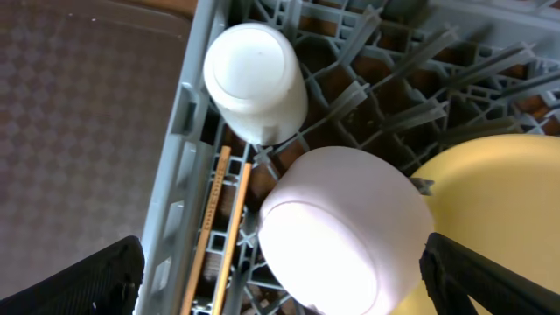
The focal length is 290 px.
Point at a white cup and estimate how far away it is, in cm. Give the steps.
Location: (255, 80)
Endpoints: (215, 101), (299, 67)
Apparent size = sqrt((299 - 215)**2 + (101 - 67)**2) = 91 px
Physical size ~ 5.5 cm
Distance = focal length * physical size / apparent size = 290 * 5.5 / 91 = 17.5 cm
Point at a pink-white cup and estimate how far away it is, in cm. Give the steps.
Location: (346, 229)
Endpoints: (279, 182), (413, 287)
Apparent size = sqrt((413 - 279)**2 + (287 - 182)**2) = 170 px
Physical size ~ 9.7 cm
Distance = focal length * physical size / apparent size = 290 * 9.7 / 170 = 16.5 cm
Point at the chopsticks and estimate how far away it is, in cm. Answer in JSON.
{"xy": [234, 229], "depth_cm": 24.3}
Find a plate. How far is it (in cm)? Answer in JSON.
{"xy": [503, 178], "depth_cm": 18.1}
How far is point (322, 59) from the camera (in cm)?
26.5
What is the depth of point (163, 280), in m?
0.196
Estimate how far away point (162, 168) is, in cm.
16.9
